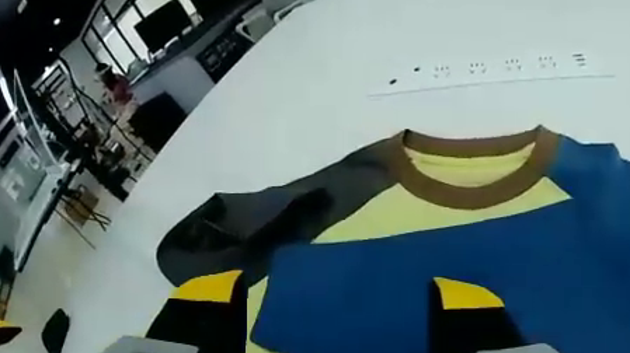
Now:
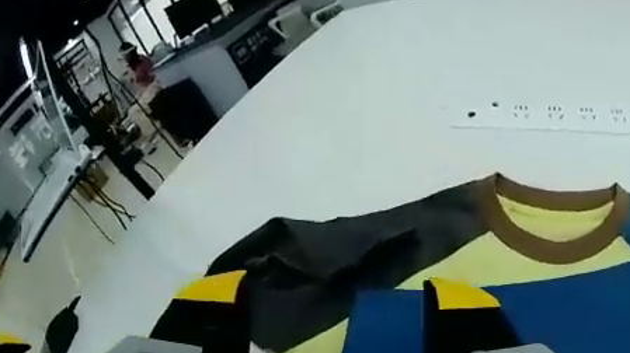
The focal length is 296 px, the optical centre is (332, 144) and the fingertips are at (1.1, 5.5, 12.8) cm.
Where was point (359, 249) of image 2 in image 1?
[275, 211]
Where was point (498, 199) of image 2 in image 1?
[407, 153]
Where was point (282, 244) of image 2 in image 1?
[220, 216]
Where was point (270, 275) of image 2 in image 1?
[202, 242]
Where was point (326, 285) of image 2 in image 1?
[246, 246]
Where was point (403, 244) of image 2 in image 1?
[316, 203]
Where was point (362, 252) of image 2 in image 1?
[277, 214]
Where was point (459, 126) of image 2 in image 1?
[380, 94]
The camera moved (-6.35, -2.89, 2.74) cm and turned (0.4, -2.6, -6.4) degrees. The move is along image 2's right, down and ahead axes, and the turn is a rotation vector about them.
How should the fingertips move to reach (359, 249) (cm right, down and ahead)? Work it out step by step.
Same point in image 1: (275, 211)
Lens distortion: small
Corrected for the turn = (275, 211) rotated by (-0.4, 2.6, 6.4) degrees = (282, 207)
Disparity in x = 282 - 359 = -77 px
Pixels from centre = 282 - 332 = -50 px
Depth = (focal length * move right - pixels from centre * move ahead) / disparity = (296 * (-6.35) - (-50) * 2.74) / (-77) = (-1879.6 - (-137)) / (-77) = -1742.6 / (-77) = 22.6 cm
Right of the camera ~ 2.2 cm
Down from the camera ~ 8.4 cm
Offset = (right, down, depth) - fingertips = (2.2, 8.4, 22.6) - (1.1, 5.5, 12.8) = (1.1, 2.9, 9.8) cm
Would the fingertips close on that exact spot? no
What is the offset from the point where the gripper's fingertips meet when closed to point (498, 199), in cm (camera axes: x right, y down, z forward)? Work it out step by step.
Same point in image 1: (407, 153)
Lens distortion: too large to triangulate
Estimated depth ~ 21.4 cm
Right of the camera ~ 13.7 cm
Down from the camera ~ 4.5 cm
Offset = (right, down, depth) - fingertips = (13.7, 4.5, 21.4) - (1.1, 5.5, 12.8) = (12.6, -1.0, 8.6) cm
Would the fingertips close on that exact spot? no
